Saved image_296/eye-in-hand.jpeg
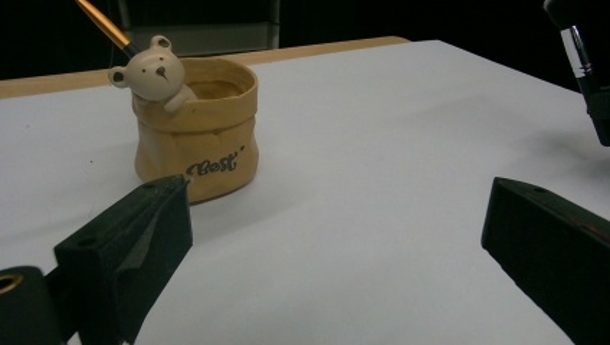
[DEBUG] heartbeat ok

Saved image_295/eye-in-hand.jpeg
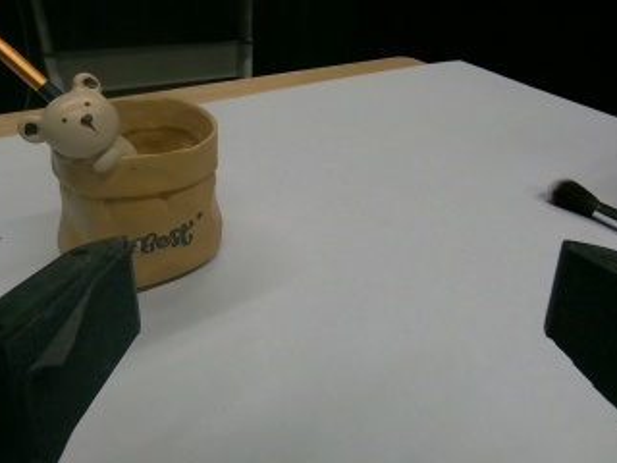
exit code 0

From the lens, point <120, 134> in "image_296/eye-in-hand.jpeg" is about 11 inches away.
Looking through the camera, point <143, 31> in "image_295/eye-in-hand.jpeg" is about 60 inches away.
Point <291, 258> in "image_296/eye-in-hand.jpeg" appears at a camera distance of 7 inches.
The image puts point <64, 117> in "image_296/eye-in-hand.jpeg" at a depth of 11 inches.
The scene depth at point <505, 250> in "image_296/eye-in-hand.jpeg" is 3 inches.
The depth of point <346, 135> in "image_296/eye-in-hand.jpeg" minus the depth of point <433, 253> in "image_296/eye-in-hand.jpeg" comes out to 4 inches.
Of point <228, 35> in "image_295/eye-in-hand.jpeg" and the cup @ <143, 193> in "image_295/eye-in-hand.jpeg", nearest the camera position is the cup @ <143, 193> in "image_295/eye-in-hand.jpeg".
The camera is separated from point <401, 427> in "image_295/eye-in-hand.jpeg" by 7 inches.
